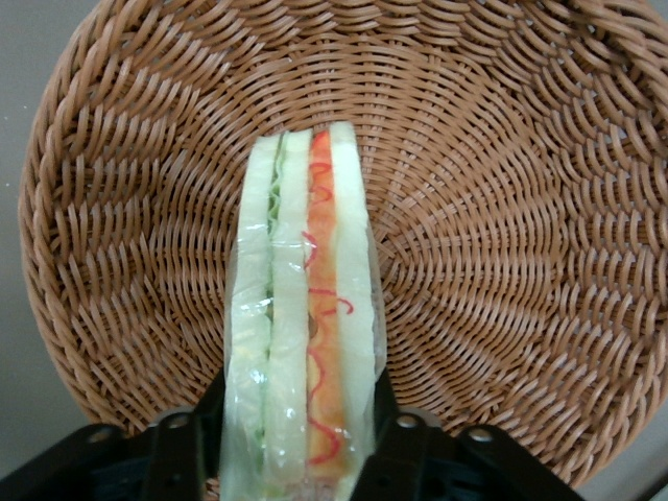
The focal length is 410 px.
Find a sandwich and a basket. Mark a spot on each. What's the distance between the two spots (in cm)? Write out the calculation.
Sandwich: at (304, 314), depth ≈ 13.8 cm
Basket: at (501, 209), depth ≈ 20.3 cm
Difference across the image ≈ 10.3 cm
Depth difference = 20.3 − 13.8 = 6.5 cm
Distance = √(difference across the image² + depth difference²) = √(10.3² + 6.5²) = 12.2 cm
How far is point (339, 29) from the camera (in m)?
0.186
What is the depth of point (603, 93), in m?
0.163
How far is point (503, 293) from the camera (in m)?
0.215
